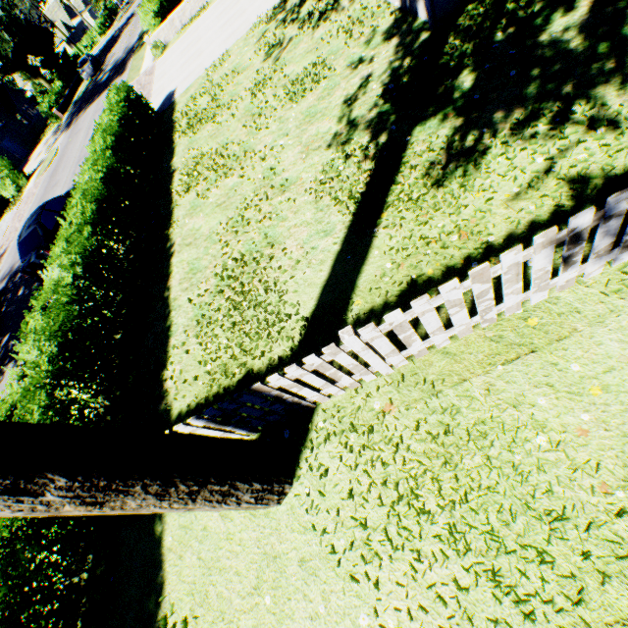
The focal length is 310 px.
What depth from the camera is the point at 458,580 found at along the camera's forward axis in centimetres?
290

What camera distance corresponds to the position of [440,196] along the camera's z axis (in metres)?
4.82

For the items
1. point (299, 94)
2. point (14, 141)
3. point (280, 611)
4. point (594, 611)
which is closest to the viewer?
point (594, 611)

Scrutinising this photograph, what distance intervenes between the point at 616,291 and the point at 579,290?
293 mm

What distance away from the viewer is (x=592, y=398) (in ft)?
9.72

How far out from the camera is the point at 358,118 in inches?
266

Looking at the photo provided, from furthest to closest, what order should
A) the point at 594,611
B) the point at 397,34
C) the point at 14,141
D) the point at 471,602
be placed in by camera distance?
the point at 14,141, the point at 397,34, the point at 471,602, the point at 594,611

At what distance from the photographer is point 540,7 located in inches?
214

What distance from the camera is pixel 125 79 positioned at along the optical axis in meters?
24.9

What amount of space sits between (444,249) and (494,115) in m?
2.51

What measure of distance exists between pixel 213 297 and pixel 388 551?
5298 mm

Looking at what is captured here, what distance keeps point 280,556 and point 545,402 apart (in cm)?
346

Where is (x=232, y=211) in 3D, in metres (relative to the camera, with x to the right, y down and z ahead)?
(-2.04, -2.55, 7.80)

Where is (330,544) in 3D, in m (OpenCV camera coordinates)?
(0.18, 2.58, 3.53)

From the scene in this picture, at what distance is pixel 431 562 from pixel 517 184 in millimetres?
4629

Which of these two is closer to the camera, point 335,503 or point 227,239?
point 335,503

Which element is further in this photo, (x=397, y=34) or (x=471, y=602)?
(x=397, y=34)

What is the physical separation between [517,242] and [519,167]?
3.93 feet

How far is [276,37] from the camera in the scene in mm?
11414

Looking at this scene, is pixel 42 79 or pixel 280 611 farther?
pixel 42 79

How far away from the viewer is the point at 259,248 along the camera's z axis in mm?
6586

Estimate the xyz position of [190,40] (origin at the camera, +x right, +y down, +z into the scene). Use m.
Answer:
(-7.26, -16.10, 18.50)

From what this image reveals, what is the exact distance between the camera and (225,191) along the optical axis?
8422 mm
